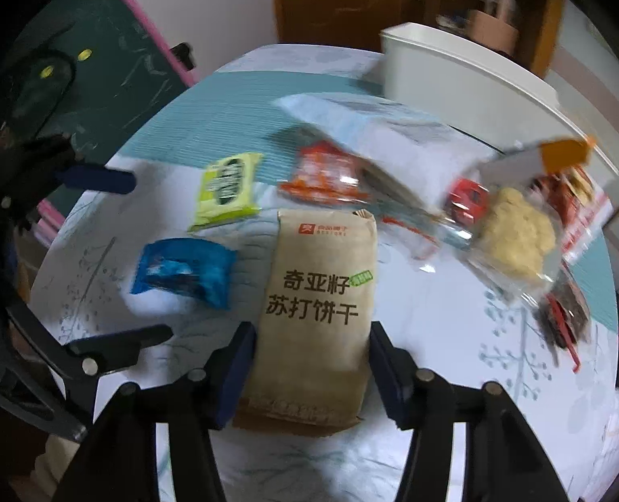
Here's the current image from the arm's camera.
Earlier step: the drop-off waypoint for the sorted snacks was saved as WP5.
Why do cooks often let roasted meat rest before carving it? Resting helps the meat hold on to its juices, so less runs out when it is cut.
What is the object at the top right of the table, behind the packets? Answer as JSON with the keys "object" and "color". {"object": "open-topped container", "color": "white"}
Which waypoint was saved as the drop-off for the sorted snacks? The drop-off waypoint was saved as WP5.
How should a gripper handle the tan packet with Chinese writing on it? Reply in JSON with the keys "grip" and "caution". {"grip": "Close the jaws gently on the two long sides of the packet", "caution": "Use light force, because squeezing hard could crush the contents or tear the wrapper"}
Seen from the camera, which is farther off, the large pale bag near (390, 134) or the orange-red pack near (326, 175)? The orange-red pack.
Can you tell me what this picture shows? Black gripper jaws are on either side of a tan packet on a patterned tablecloth, with several other wrapped snacks and a white container around it.
